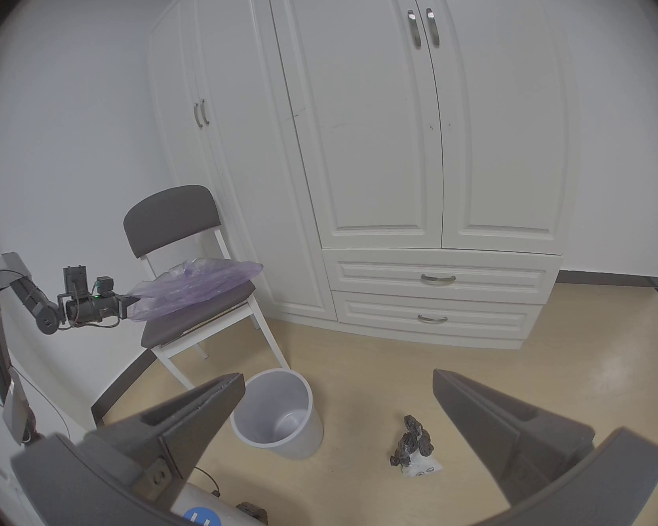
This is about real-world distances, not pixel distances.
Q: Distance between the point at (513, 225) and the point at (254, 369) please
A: 109.7 cm.
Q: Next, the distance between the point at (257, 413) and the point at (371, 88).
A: 97.0 cm.
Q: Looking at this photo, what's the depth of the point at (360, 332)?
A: 89.6 cm.
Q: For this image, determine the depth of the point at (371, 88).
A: 42.7 cm.
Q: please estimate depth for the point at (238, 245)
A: 91.4 cm.
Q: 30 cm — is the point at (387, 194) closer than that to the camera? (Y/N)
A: N.
